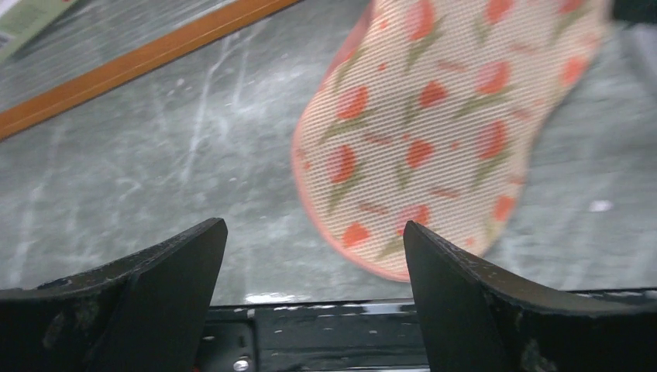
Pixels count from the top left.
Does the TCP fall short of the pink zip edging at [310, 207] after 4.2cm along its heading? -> yep
